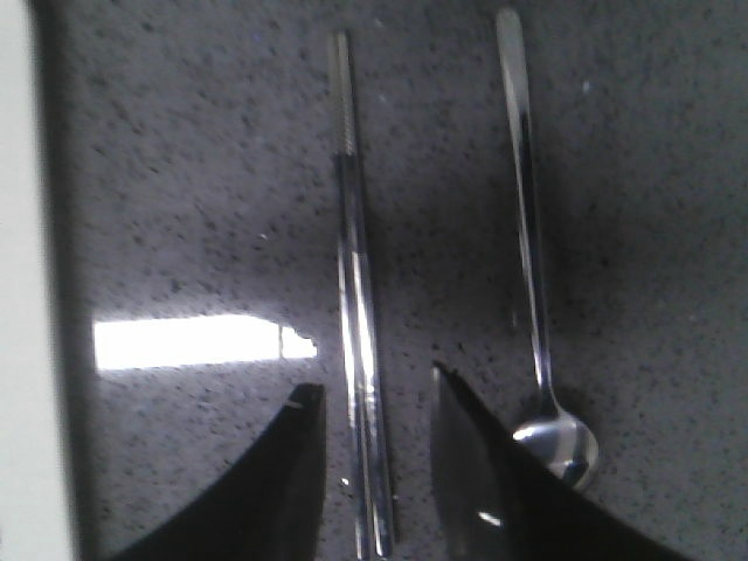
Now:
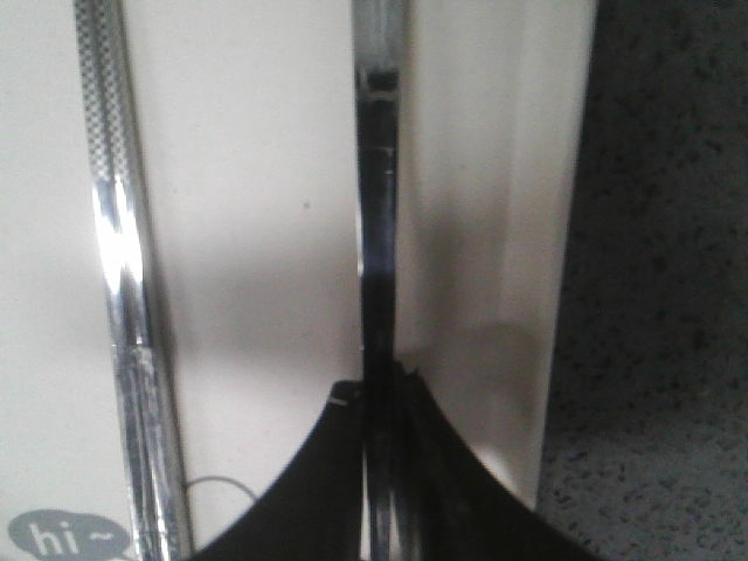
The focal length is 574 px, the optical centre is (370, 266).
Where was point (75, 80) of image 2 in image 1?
out of view
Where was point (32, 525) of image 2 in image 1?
out of view
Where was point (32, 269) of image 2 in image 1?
out of view
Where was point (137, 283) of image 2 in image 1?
out of view
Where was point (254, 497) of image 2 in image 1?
out of view
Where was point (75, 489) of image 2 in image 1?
out of view
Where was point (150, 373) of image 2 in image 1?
out of view
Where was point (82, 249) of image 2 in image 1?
out of view
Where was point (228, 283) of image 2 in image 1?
out of view
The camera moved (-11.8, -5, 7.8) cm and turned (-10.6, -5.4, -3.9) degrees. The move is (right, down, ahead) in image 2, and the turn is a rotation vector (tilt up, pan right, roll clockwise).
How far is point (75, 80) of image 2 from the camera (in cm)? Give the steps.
Match in image 1: out of view, so can't triangulate
Depth ≈ 11.2 cm
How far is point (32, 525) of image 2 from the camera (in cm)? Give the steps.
Match in image 1: out of view, so can't triangulate
Depth ≈ 14.7 cm
